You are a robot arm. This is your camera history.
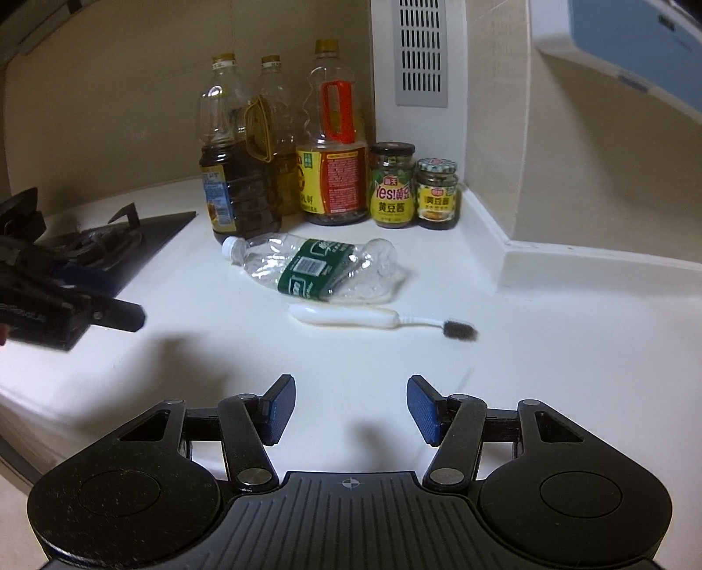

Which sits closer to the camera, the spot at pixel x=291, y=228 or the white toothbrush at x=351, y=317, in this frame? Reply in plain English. The white toothbrush at x=351, y=317 sits closer.
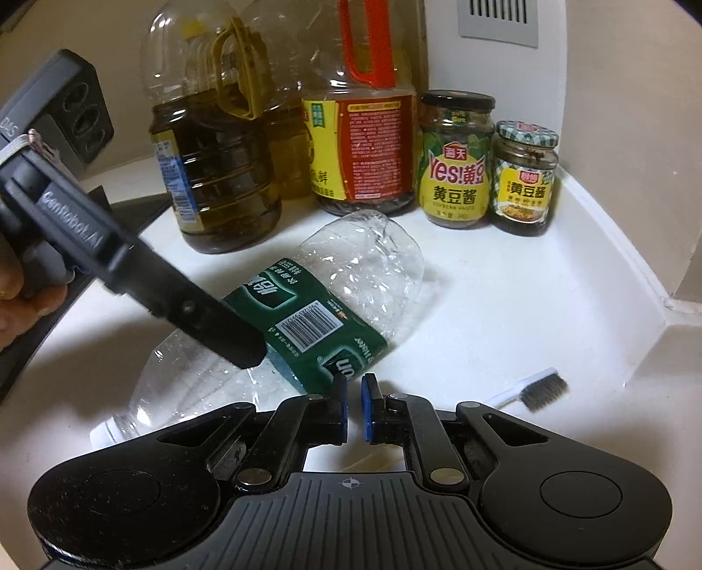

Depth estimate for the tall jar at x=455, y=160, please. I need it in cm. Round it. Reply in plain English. The depth is 24cm.
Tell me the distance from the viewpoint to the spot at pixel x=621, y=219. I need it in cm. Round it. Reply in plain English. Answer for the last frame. I'd say 17cm.
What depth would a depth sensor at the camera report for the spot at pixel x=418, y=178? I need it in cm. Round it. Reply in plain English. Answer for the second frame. About 28cm from the camera.
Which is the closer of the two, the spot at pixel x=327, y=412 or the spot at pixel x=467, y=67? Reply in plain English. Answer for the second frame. It looks like the spot at pixel x=327, y=412 is nearer.
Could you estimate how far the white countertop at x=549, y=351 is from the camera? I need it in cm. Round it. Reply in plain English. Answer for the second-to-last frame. The depth is 26cm.
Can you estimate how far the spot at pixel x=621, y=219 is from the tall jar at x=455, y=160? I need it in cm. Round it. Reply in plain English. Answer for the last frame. About 14cm, straight-line.
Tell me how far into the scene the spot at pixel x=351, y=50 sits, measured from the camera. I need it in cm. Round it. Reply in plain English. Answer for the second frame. Roughly 22cm from the viewpoint.
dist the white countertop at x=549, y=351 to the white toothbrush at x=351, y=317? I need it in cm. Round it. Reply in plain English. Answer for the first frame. Best guess: 19cm.
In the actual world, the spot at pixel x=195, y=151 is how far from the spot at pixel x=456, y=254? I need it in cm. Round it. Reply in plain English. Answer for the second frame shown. Straight line: 23cm.
